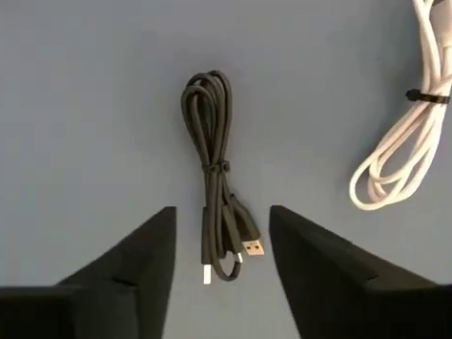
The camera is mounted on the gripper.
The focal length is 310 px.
how far to strafe and how far to raise or lower to aim at the plug at x=447, y=24
[cm] Right by 9.7 cm; up by 6.8 cm.
would 9 cm of forward travel leave the gripper short of the plug at x=447, y=24
(Y/N) N.
